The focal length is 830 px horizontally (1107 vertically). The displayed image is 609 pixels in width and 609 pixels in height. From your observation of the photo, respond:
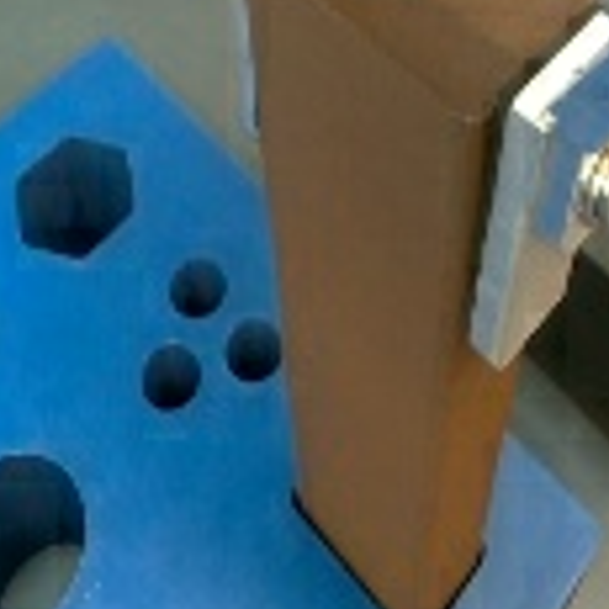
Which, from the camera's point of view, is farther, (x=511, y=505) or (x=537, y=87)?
(x=511, y=505)

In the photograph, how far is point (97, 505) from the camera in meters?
0.240

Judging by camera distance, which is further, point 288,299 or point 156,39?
point 156,39

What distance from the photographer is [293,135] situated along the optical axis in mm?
147

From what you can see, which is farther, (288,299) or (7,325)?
(7,325)

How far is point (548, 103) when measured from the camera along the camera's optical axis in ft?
0.361

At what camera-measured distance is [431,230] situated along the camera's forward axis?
128 millimetres

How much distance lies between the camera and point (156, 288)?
0.897 ft

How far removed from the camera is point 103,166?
12.22 inches

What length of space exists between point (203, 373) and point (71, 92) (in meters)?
0.107

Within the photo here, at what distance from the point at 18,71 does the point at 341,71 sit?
0.304m

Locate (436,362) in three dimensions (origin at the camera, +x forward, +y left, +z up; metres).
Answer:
(0.146, -0.024, -0.008)

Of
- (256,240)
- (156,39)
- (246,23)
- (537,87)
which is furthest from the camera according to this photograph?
(156,39)

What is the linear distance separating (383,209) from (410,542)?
76mm

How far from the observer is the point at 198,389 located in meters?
0.271

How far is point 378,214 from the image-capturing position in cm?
13.8

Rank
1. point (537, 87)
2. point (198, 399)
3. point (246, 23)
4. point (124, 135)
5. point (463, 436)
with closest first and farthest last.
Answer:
1. point (537, 87)
2. point (246, 23)
3. point (463, 436)
4. point (198, 399)
5. point (124, 135)

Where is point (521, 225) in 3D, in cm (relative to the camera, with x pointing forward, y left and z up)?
(12.0, -3.2, 0.9)

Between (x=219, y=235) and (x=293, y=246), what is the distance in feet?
0.392

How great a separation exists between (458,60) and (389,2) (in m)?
0.013

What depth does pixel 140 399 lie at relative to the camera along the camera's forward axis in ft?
0.838

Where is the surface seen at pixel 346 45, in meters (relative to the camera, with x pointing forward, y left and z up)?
(0.124, -0.006, 0.029)
